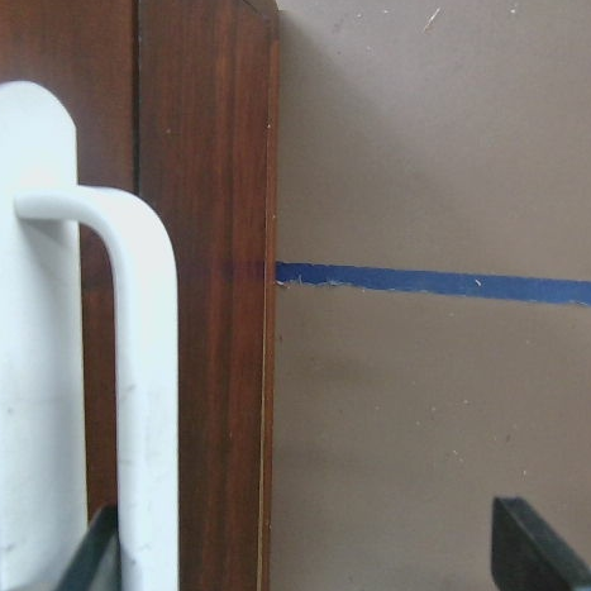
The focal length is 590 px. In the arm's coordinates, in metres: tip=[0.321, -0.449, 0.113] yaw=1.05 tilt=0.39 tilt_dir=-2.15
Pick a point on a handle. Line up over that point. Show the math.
Handle: pixel (31, 203)
Where the gripper would land: (388, 409)
Gap right in the image ≈ -0.041 m
Gap up in the image ≈ 0.082 m
Image right, in the arm's axes = (cos(yaw), sin(yaw)) = (cos(1.05), sin(1.05)) = (0.498, 0.867)
Image up, in the arm's axes = (-sin(yaw), cos(yaw)) = (-0.867, 0.498)
Move = gap right * image right + gap up * image up = -0.041 * (0.498, 0.867) + 0.082 * (-0.867, 0.498) = (-0.092, 0.005) m
Target = tip + move = (0.321, -0.449) + (-0.092, 0.005) = (0.229, -0.444) m
Length of the move = sqrt((-0.092)^2 + 0.005^2) = 0.092 m
Lined up before the move (within 0.02 m)? 0.092 >= 0.02, so no
